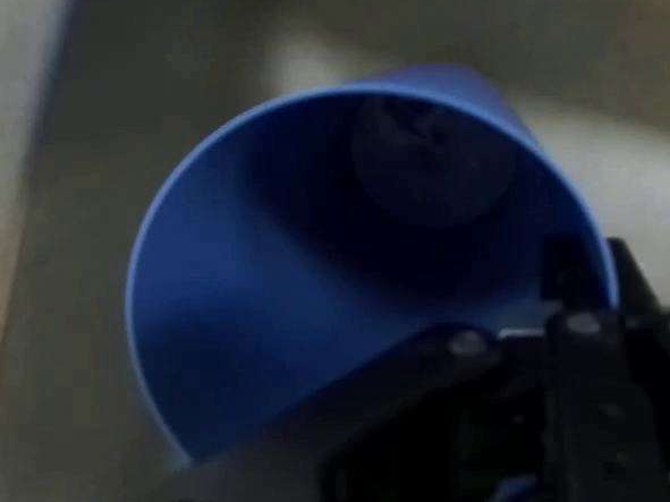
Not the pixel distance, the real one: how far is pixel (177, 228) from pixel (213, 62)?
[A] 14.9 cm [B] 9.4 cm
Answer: [A]
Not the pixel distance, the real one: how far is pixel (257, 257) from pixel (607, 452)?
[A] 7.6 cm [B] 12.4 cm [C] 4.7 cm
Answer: [B]
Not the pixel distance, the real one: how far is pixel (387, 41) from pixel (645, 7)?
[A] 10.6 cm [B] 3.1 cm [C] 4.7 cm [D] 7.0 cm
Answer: [A]
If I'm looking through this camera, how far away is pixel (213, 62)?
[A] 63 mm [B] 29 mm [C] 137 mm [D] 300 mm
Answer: [D]
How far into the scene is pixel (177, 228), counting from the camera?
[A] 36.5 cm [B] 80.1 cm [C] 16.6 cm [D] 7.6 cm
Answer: [C]
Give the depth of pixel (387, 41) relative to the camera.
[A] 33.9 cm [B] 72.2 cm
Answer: [A]
